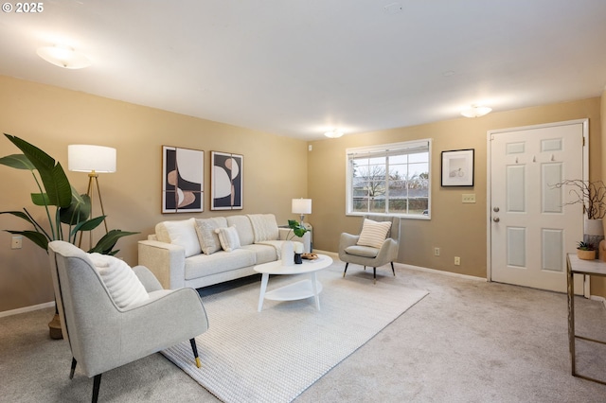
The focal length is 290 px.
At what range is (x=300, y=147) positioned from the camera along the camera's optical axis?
597cm

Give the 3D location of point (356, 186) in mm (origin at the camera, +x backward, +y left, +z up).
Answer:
(-5492, -1007, 276)

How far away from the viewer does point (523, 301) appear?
10.7ft

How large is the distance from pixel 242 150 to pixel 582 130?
451 cm

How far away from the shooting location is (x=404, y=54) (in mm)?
2373

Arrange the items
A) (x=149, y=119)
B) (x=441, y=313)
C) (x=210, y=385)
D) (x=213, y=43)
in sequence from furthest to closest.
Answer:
(x=149, y=119) > (x=441, y=313) > (x=213, y=43) > (x=210, y=385)

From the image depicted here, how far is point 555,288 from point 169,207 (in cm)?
501

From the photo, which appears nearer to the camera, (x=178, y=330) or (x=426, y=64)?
(x=178, y=330)

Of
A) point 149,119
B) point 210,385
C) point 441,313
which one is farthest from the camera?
point 149,119

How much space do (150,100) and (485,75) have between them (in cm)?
366

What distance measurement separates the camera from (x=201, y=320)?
75.0 inches

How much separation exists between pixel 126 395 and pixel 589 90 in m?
4.90

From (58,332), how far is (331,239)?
13.8 feet

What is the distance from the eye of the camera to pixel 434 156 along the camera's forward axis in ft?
14.7

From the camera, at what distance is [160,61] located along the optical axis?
2484mm

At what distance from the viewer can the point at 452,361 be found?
204 centimetres

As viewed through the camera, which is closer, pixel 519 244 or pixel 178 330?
pixel 178 330

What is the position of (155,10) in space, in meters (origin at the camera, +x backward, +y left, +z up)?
(-1.81, 0.91, 1.19)

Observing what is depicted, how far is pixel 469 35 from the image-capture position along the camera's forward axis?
6.82 feet

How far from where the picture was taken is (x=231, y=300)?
10.6 feet

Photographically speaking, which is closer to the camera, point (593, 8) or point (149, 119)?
point (593, 8)

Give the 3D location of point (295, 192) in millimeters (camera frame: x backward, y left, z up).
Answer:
(-5867, 143, 181)

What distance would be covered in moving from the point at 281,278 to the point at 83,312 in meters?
2.84
